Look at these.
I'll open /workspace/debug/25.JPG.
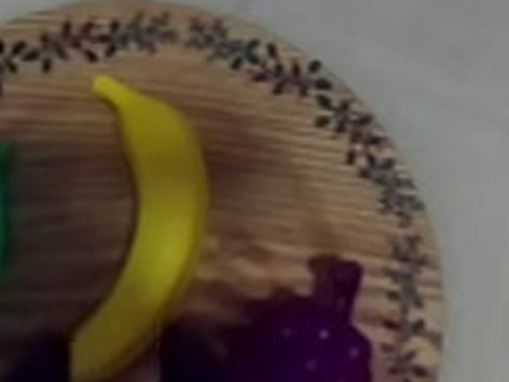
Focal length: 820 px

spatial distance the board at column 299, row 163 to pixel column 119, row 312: 114 mm
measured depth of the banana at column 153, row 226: 353 mm
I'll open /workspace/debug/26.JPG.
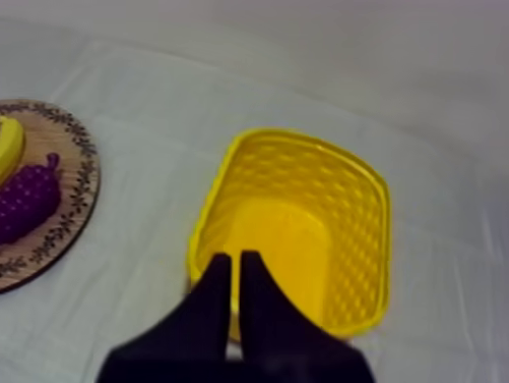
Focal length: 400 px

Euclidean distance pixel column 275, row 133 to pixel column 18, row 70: 458 mm
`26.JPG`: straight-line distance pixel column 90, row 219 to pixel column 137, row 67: 296 mm
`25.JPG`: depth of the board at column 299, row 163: 393 mm
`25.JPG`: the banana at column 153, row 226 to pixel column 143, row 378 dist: 76 mm
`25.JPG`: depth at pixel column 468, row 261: 404 mm
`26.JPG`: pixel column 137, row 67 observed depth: 605 mm
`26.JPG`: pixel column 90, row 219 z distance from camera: 426 mm
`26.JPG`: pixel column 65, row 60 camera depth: 587 mm
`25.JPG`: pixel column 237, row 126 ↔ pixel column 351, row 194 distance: 65 mm
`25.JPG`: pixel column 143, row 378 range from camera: 372 mm
